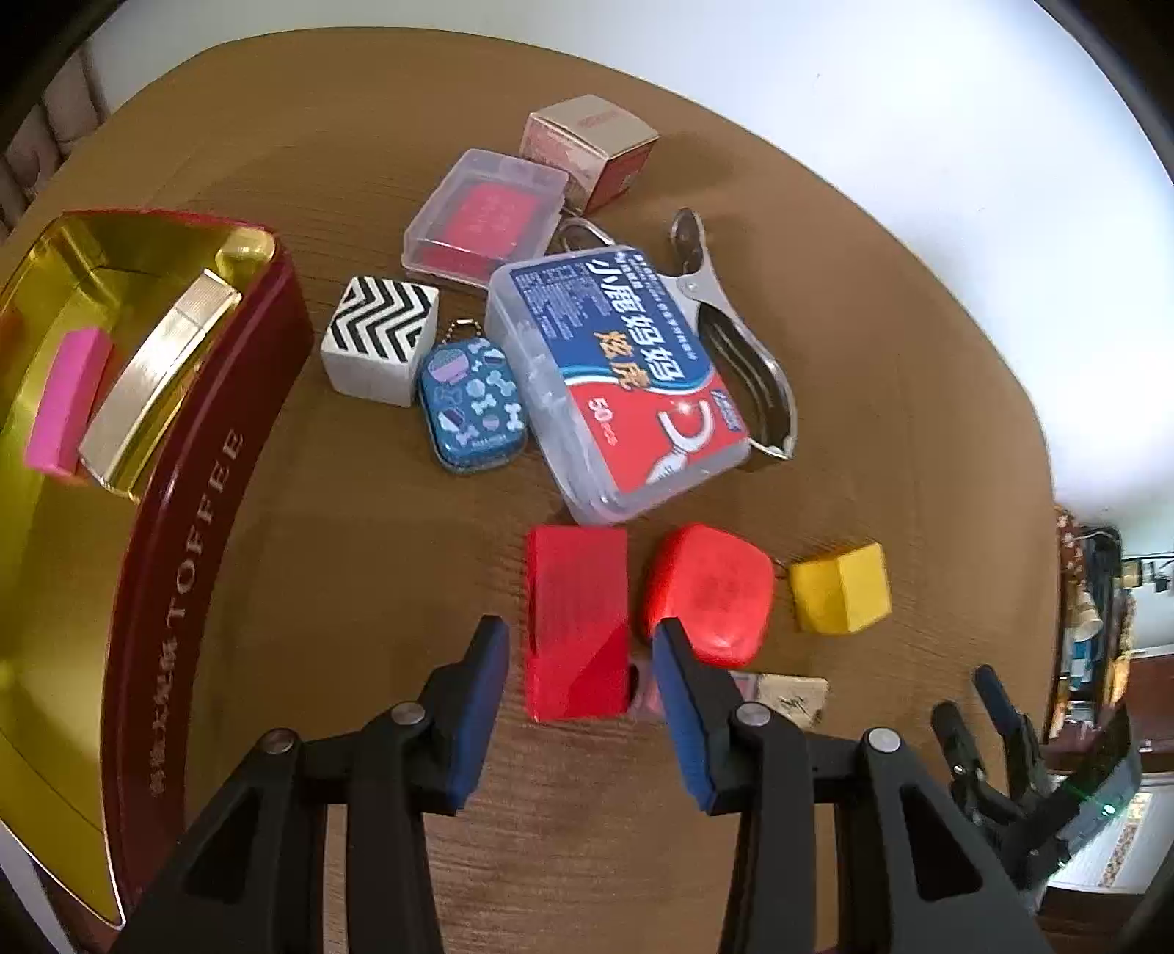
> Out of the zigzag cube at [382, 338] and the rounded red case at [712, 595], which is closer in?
The zigzag cube
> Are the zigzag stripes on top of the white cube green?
No, they are black.
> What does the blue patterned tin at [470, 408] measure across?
~2.9cm
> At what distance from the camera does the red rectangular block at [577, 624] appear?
~13.6cm
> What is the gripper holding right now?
The gripper isn't holding anything; its fingers are open.
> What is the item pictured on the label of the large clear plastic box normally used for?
It is a floss pick, used for cleaning between teeth.
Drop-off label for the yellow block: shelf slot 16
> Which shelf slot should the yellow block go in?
Slot 16
